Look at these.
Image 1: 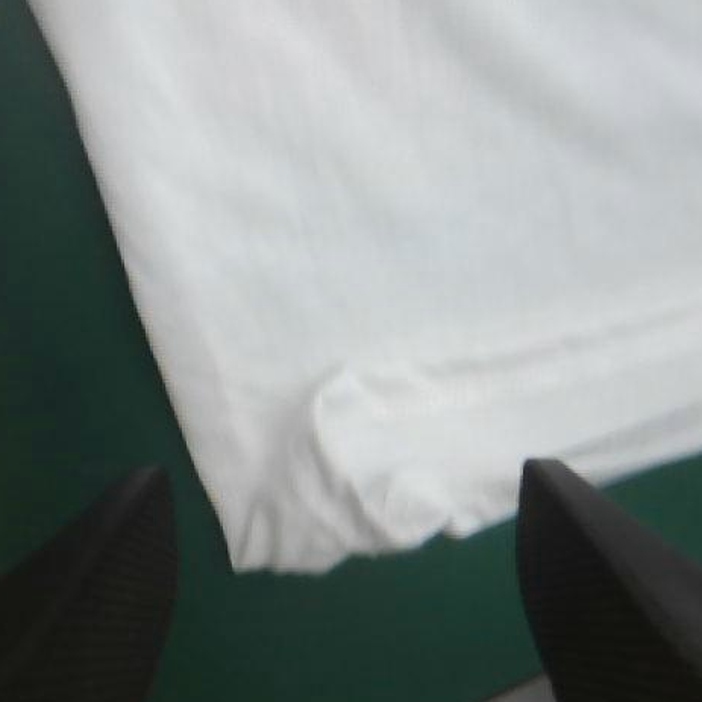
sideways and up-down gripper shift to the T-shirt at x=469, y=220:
right 0.039 m, up 0.018 m
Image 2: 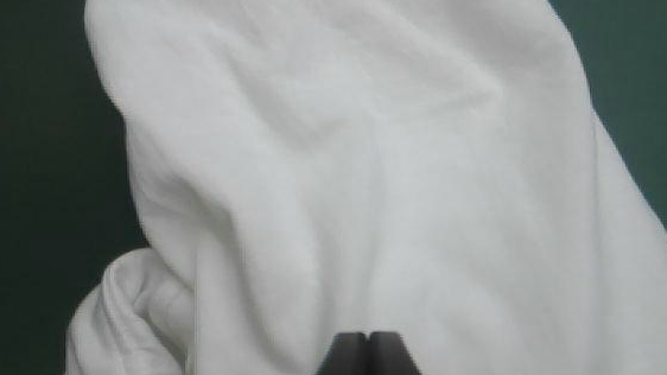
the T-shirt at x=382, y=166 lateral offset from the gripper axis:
right 0.005 m
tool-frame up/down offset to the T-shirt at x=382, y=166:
up 0.019 m
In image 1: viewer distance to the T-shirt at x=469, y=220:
0.233 m
